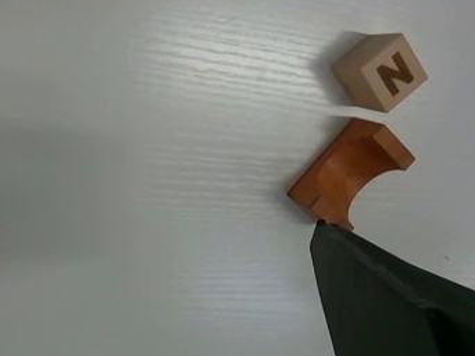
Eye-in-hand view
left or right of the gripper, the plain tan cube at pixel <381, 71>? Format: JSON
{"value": "right"}
